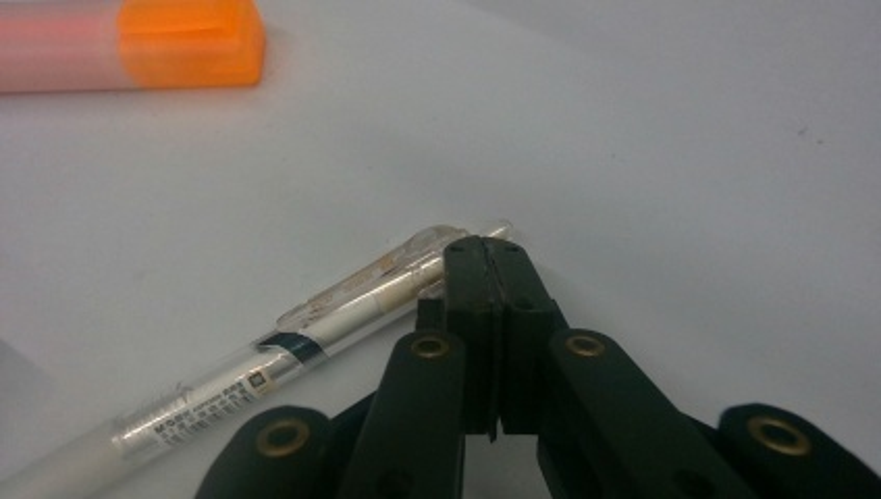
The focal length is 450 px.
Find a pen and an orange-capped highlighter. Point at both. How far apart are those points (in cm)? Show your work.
Pen: pixel (335, 319), depth ≈ 10.7 cm
Orange-capped highlighter: pixel (92, 44), depth ≈ 12.7 cm
Offset in the image plane ≈ 10.5 cm
Depth offset = 12.7 − 10.7 = 2.0 cm
Total distance = √(offset in the image plane² + depth offset²) = √(10.5² + 2.0²) = 10.7 cm
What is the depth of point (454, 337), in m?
0.071
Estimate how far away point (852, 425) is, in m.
0.103
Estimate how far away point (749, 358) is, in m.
0.108
